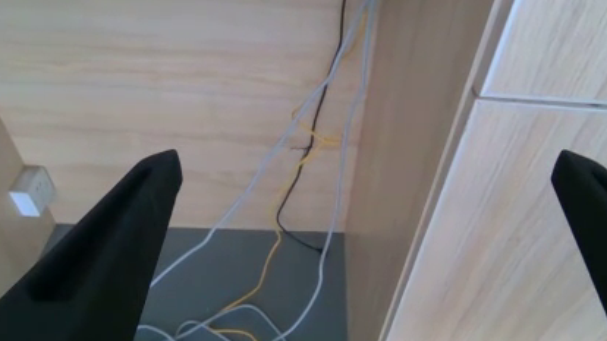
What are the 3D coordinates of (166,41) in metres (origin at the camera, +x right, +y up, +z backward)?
(-0.250, 0.234, -0.928)

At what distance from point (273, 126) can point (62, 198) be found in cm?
58.4

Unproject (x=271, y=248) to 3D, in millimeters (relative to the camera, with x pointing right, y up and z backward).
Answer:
(-77, -204, -1246)

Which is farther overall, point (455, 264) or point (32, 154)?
point (32, 154)

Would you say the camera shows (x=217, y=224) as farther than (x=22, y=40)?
Yes

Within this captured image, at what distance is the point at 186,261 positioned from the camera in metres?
1.229

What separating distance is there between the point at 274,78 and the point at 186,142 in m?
0.268

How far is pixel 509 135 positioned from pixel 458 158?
0.162 ft

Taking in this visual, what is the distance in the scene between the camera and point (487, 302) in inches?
23.30

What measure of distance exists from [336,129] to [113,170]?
21.05 inches

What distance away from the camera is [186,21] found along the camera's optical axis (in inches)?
35.35

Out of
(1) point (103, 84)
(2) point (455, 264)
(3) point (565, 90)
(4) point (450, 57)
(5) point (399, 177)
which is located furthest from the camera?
(1) point (103, 84)

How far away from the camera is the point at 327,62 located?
93.2 cm

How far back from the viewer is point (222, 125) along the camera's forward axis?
3.457 ft

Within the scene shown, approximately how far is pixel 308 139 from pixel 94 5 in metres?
0.472

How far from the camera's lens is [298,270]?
47.42 inches

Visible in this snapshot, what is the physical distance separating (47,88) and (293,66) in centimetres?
49.7

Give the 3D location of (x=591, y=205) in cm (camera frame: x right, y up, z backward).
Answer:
(7.6, -1.0, -12.4)

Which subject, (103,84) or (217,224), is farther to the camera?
(217,224)

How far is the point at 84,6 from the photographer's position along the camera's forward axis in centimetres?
89.1

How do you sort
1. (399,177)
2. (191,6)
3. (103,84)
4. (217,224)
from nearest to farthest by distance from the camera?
1. (399,177)
2. (191,6)
3. (103,84)
4. (217,224)

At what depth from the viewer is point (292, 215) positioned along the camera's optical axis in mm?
1240

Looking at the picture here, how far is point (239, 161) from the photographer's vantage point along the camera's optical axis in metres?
1.126
